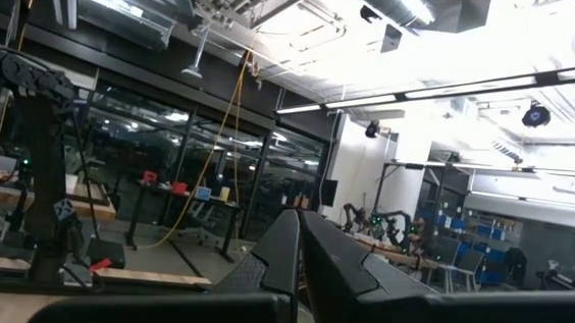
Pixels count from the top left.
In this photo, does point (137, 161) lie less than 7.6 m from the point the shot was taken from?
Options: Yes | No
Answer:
Yes
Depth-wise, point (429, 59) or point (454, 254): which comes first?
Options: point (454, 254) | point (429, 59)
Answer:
point (429, 59)
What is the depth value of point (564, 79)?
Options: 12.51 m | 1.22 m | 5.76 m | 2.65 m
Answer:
2.65 m
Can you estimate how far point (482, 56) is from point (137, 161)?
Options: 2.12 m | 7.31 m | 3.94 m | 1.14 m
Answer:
3.94 m
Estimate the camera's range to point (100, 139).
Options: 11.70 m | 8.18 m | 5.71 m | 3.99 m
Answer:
3.99 m
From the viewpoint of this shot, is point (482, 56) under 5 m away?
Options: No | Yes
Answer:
Yes
